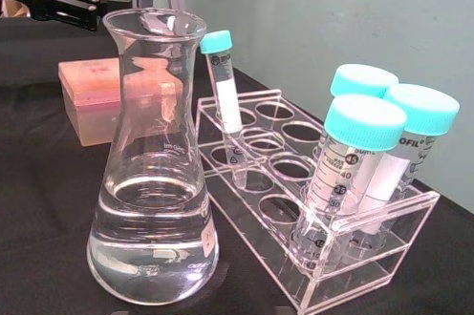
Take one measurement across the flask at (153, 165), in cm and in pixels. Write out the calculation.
Physical size ≈ 16.0 cm
Edges: (153, 8), (153, 305)
Size in the image = 305 - 8 = 297 px
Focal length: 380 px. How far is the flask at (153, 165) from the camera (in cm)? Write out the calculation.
Distance = focal length · physical size / size in the image = 380 · 16.0 / 297 = 20.5 cm
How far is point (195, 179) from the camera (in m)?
0.202
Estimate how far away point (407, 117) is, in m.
0.181
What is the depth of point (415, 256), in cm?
27.6
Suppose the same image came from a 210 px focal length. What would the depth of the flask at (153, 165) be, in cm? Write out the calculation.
Distance = focal length · physical size / size in the image = 210 · 16.0 / 297 = 11.3 cm
